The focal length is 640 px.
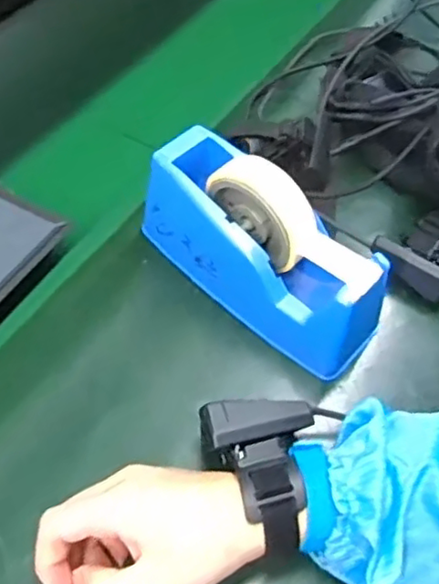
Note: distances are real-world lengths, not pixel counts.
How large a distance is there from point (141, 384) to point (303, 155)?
0.779ft

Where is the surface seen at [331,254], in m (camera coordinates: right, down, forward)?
(0.078, -0.027, 0.434)

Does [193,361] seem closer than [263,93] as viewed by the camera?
Yes

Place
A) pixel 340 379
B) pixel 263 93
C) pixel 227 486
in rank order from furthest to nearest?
pixel 263 93
pixel 340 379
pixel 227 486

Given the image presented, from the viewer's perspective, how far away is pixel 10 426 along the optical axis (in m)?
0.455

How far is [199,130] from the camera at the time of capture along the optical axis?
48.6 cm

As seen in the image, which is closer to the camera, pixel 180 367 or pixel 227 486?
pixel 227 486

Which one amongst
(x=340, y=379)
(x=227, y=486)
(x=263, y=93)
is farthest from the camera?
(x=263, y=93)

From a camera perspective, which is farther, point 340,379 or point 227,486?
point 340,379

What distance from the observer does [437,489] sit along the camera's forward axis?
36.5 cm

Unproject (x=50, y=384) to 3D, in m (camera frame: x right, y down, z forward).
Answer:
(-0.117, 0.064, 0.477)

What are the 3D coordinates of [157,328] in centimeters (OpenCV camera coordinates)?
(-4.7, 2.6, 50.9)

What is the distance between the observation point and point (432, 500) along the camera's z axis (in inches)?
14.40

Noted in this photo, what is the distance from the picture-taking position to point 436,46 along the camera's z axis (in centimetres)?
70.0

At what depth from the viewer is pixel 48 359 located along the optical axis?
0.484 meters

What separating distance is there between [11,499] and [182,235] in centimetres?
20.9

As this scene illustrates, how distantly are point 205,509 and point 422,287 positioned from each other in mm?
242

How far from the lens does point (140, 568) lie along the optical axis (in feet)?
1.173

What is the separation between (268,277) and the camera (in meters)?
0.453

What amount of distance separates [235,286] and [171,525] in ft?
0.574

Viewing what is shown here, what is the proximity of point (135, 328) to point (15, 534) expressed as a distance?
157 mm

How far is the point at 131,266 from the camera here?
0.530m

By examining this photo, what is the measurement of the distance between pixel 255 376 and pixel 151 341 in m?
0.084
